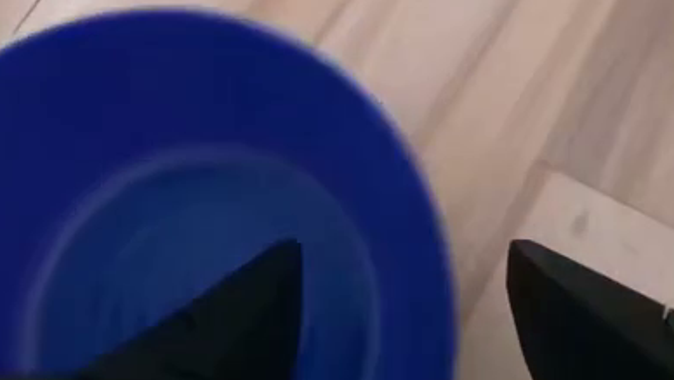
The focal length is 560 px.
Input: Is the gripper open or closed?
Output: It is open.
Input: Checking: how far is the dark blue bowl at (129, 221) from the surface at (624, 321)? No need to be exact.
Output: About 0.11 meters, straight-line.
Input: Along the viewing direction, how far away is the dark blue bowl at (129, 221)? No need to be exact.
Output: I'd estimate 0.13 meters.
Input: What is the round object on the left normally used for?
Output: Holding or serving food.
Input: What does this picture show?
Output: A close, slightly blurry view of a round blue dish on a light wooden surface, with two dark gripper fingers at the bottom of the picture.
